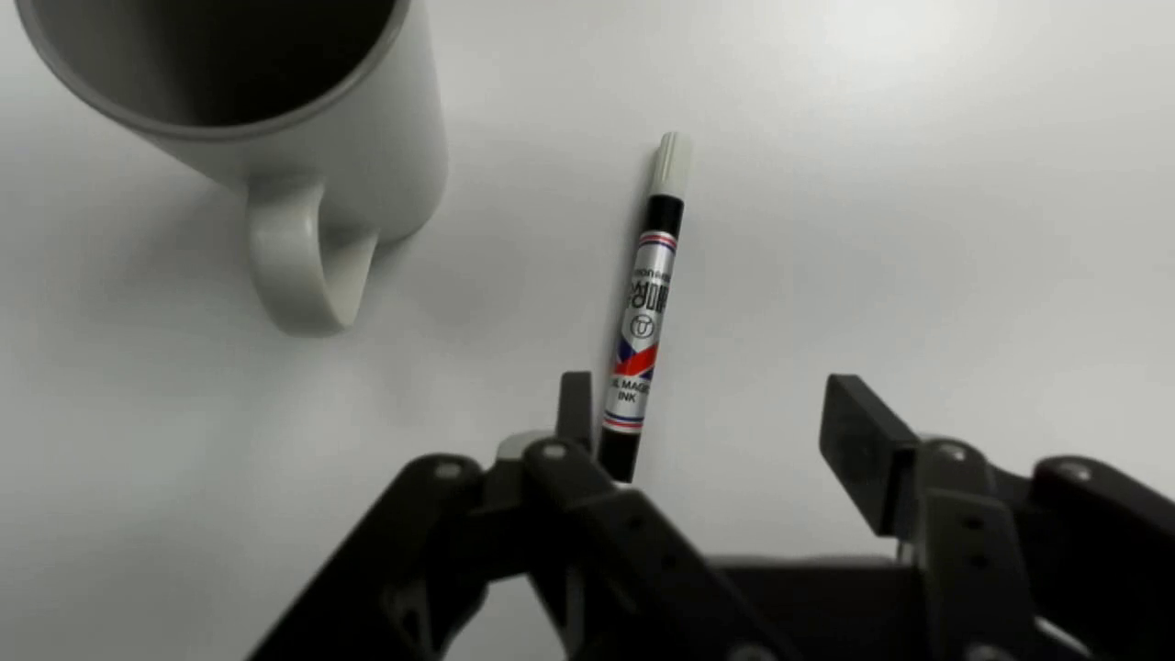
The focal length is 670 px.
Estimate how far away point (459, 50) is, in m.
0.284
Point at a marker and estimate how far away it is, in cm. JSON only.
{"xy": [646, 299], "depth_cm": 26.4}
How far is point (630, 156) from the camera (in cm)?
28.5
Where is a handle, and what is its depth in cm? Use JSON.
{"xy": [312, 269], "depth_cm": 16.6}
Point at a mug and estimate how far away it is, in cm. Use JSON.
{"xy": [279, 90], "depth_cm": 24.5}
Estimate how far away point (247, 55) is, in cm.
22.1
